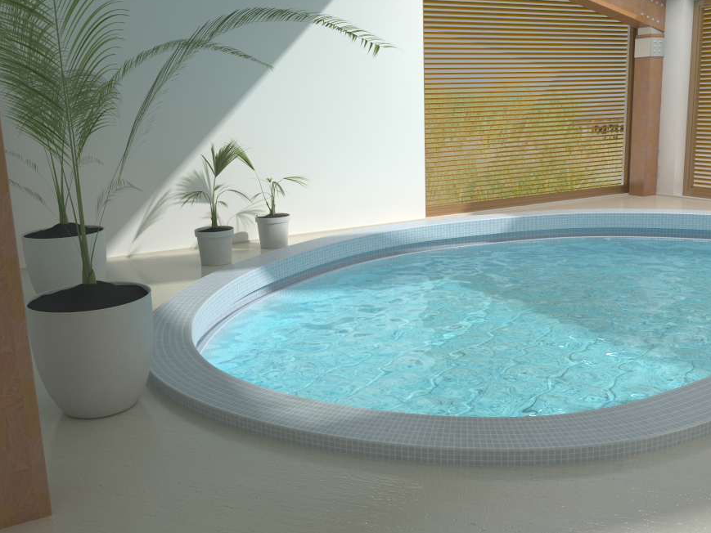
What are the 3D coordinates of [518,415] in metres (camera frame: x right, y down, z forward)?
(1.00, 0.91, 4.45)

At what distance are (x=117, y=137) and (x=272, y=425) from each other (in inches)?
209

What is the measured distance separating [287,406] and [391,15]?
266 inches

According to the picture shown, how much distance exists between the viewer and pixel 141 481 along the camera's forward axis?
333 cm

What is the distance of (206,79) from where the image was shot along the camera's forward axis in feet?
27.3

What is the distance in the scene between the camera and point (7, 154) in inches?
295

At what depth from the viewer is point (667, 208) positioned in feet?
34.0

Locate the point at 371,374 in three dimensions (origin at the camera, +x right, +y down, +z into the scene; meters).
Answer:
(0.12, 0.77, 5.19)

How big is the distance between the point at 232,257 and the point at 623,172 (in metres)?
7.45

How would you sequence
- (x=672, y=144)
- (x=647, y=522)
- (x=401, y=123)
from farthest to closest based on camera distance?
(x=672, y=144) → (x=401, y=123) → (x=647, y=522)

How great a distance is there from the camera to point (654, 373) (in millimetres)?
5034

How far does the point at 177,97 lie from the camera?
8.20m

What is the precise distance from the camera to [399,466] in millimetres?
3370

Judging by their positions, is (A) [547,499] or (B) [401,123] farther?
(B) [401,123]

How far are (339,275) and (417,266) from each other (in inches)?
38.3

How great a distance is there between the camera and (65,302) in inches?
155

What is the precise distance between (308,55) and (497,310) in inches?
164

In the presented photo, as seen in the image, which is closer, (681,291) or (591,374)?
(591,374)

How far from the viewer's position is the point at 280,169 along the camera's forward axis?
8943 mm

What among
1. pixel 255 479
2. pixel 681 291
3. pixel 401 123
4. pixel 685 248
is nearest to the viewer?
pixel 255 479

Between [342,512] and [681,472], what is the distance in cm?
152

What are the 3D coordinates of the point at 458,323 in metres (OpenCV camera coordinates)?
(0.89, 0.49, 6.29)

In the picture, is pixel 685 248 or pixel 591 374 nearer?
pixel 591 374
